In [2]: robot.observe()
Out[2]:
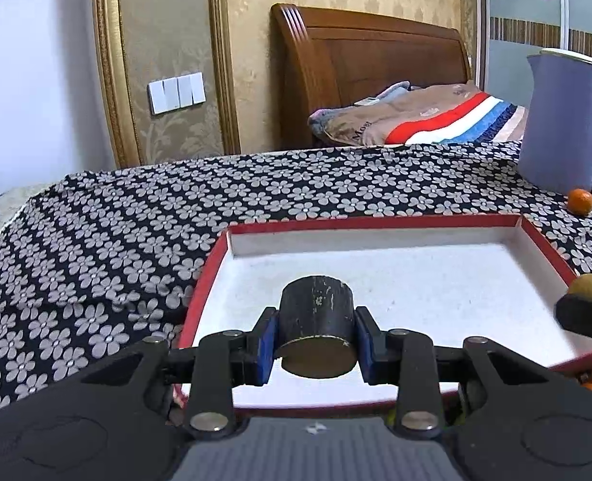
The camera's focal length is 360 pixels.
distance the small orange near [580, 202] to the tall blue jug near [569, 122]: 0.136m.
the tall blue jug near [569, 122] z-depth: 0.422m.
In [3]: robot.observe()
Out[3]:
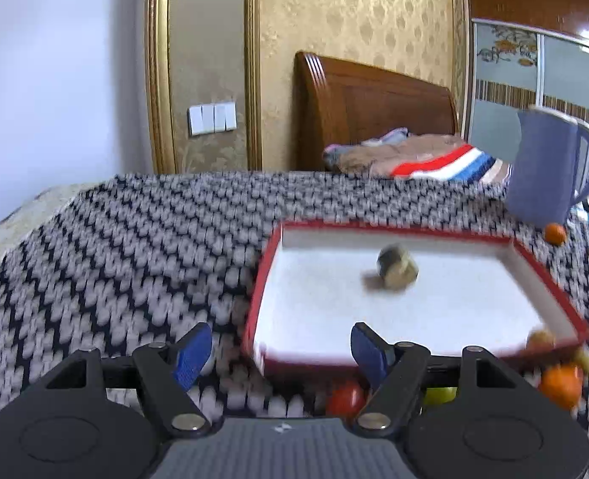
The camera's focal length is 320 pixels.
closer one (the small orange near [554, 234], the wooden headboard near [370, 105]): The small orange.
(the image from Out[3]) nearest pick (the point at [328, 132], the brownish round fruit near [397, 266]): The brownish round fruit near [397, 266].
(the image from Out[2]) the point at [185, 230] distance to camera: 0.430m.
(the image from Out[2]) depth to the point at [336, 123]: 1.145m.
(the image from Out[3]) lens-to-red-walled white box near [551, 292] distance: 0.270m.
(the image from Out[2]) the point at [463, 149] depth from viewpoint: 0.633m.
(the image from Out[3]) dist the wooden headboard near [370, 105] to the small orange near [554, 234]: 1.229m.
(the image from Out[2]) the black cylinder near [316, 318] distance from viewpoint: 0.131m.
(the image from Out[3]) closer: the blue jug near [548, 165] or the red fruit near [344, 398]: The red fruit.
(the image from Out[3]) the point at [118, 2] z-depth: 0.656m.
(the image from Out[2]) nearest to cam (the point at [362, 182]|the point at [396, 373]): The point at [396, 373].
